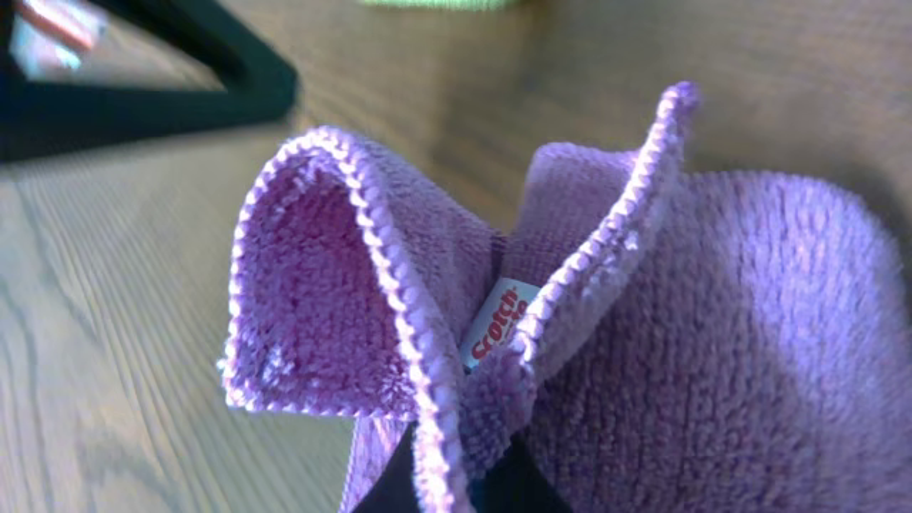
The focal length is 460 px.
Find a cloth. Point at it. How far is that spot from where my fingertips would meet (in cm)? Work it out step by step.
Where the fingertips would meet: pixel (450, 424), depth: about 9.5 cm
Cloth: pixel (694, 378), depth: about 11.4 cm
Ahead = object depth - fingertip depth = 11.4 - 9.5 = 1.9 cm
Right of the fingertips: about 6.0 cm
Down from the fingertips: about -0.4 cm
Straight-line distance = sqrt(ahead^2 + right^2 + down^2) = sqrt(1.9^2 + 6.0^2 + (-0.4)^2) = 6.3 cm
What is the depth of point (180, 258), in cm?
29.4
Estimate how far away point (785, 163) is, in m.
0.146
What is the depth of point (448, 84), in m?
0.235
